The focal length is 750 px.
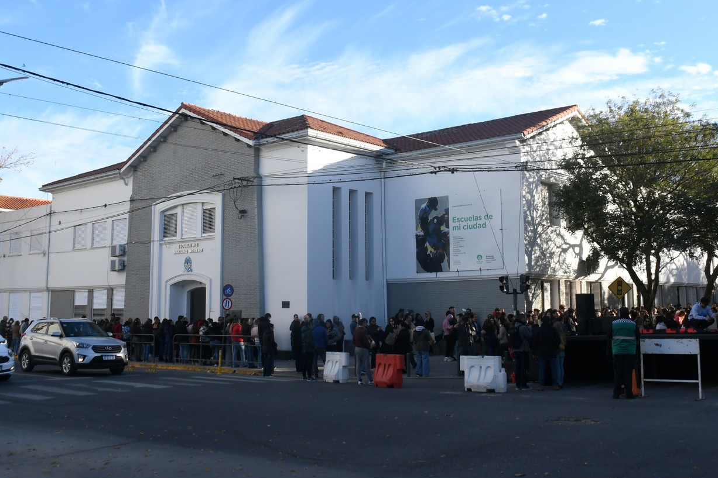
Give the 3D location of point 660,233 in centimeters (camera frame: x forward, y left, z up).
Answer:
(2915, -1167, 23)

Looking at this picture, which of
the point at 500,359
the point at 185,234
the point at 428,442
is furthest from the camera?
the point at 185,234

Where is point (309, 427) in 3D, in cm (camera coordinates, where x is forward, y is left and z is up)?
(1186, 78, -297)

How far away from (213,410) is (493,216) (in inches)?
714

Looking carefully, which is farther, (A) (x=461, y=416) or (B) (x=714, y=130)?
(B) (x=714, y=130)

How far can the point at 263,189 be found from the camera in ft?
99.4

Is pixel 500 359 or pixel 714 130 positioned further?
pixel 714 130

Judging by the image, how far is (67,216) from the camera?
40.1m

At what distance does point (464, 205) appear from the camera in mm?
30433

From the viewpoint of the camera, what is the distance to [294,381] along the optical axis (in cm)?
2065

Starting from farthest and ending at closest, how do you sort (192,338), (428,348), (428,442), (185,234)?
(185,234)
(192,338)
(428,348)
(428,442)

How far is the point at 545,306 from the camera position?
31.3m

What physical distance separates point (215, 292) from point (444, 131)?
12405 mm

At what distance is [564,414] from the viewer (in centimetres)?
1295

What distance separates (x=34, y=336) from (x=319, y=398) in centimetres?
1201

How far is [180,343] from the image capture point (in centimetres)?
2665

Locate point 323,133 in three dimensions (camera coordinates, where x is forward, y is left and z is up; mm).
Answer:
(29567, 1397, 4175)

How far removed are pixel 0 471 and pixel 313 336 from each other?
1251 centimetres

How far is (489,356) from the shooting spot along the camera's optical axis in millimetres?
17366

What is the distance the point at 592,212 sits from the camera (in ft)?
97.8

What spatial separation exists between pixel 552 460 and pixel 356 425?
12.6 ft

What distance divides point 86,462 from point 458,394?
920 centimetres

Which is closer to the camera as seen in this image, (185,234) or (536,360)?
(536,360)
